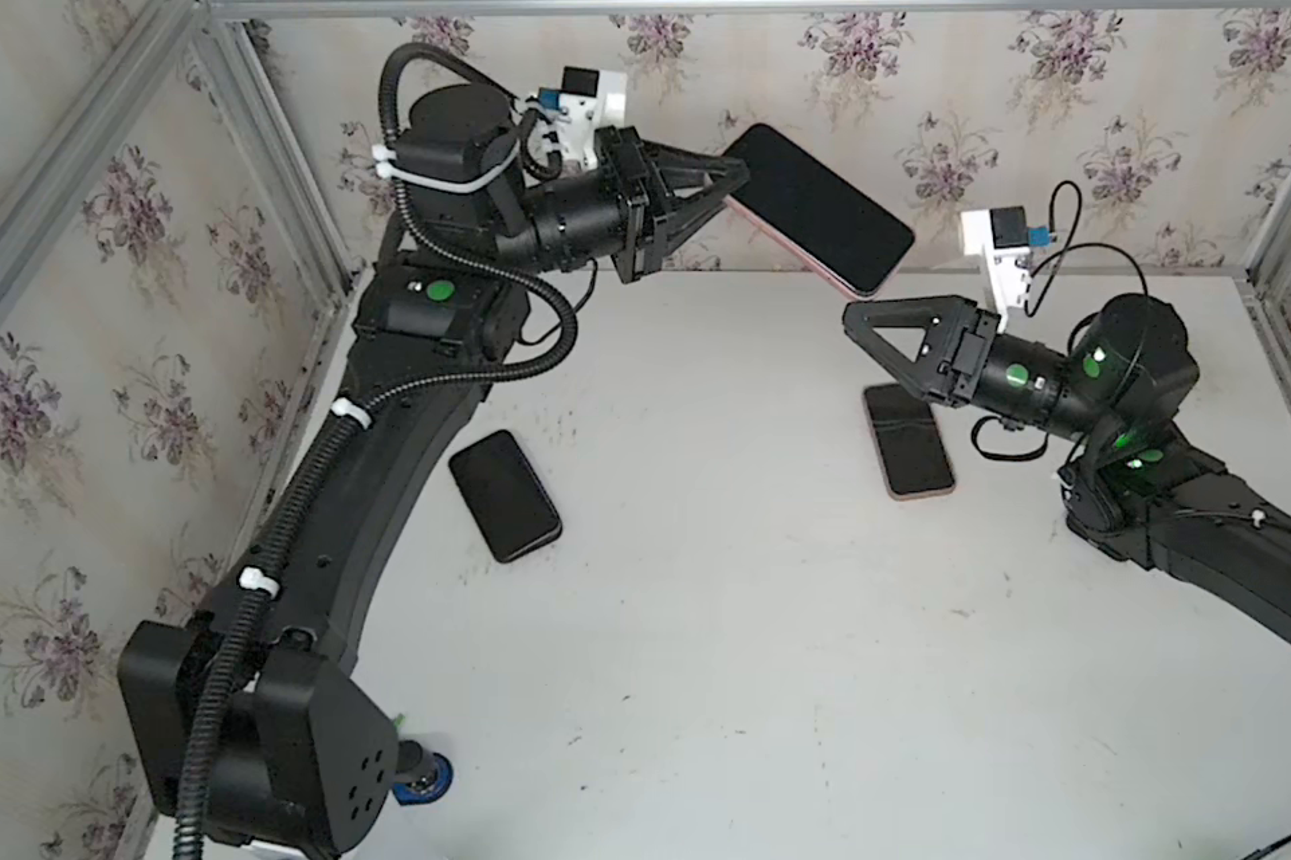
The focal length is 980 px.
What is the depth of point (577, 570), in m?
0.98
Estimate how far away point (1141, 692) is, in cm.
91.6
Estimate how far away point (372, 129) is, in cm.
114.5
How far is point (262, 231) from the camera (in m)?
1.11
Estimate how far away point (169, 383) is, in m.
0.95
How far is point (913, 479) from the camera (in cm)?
103.6
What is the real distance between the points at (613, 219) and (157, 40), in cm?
53.6
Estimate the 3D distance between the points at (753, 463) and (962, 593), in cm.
25.5
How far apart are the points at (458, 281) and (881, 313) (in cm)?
27.7
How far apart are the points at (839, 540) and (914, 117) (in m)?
0.50
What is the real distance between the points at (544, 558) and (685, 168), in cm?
47.1
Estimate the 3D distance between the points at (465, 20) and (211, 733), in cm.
86.4
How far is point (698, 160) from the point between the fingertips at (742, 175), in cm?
3.5
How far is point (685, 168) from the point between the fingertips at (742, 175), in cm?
4.2
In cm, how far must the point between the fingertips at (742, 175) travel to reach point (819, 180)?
5.7
